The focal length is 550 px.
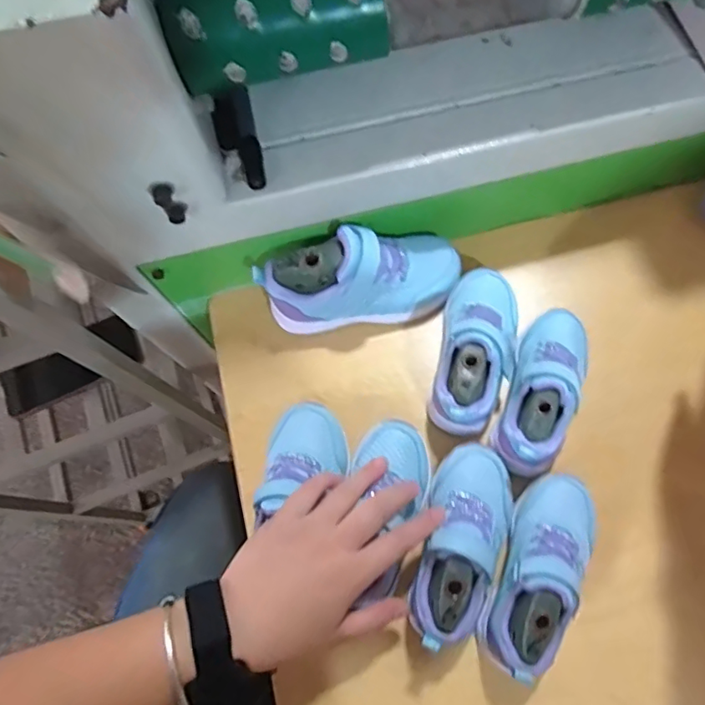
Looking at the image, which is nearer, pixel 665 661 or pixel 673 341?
pixel 665 661

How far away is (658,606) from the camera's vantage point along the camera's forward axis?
43.1cm

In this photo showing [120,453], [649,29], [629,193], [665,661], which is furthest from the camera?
[120,453]

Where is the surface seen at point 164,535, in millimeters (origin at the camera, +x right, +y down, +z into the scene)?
(-203, 202, 629)

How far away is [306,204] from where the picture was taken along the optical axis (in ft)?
1.518

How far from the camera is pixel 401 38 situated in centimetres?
38.1

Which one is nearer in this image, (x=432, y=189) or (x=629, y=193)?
(x=432, y=189)

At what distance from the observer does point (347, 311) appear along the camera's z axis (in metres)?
0.506

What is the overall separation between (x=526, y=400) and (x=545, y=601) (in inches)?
6.02

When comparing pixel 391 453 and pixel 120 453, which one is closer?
pixel 391 453

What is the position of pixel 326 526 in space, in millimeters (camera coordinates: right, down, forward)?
(-16, 123, 388)

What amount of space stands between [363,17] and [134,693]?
438 mm

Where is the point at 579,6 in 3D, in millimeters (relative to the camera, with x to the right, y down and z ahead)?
(165, -250, 381)

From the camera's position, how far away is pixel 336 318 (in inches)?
20.32

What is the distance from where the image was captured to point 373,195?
47.3 cm

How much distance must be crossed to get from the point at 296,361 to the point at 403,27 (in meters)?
0.293

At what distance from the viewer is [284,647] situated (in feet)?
1.168

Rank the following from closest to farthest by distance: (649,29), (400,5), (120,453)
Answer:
(400,5) < (649,29) < (120,453)

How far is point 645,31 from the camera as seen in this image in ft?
1.495

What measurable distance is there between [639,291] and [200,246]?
0.424 meters

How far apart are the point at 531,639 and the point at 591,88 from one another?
447 mm

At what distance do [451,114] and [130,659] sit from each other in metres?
0.462

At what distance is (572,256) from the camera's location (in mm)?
551
